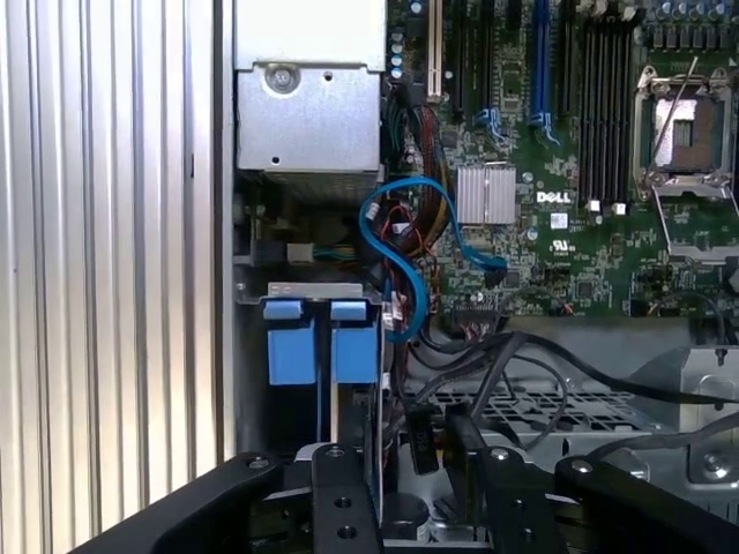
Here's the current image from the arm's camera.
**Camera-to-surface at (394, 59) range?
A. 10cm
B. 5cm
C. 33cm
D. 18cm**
C

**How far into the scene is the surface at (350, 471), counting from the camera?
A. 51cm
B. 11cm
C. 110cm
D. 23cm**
B

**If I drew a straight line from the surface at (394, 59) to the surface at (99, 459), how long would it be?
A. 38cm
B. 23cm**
A

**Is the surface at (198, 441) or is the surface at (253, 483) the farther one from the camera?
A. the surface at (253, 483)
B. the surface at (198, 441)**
B

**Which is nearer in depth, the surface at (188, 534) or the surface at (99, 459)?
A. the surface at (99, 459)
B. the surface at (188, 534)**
B

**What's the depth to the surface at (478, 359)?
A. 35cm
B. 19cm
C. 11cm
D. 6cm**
A

